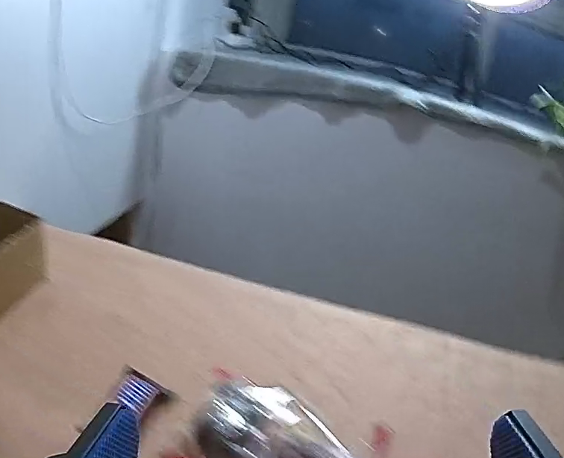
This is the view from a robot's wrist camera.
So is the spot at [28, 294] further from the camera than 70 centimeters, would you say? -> No
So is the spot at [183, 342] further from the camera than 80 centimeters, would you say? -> No
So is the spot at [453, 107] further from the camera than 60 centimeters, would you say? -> Yes
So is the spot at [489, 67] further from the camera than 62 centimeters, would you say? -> Yes
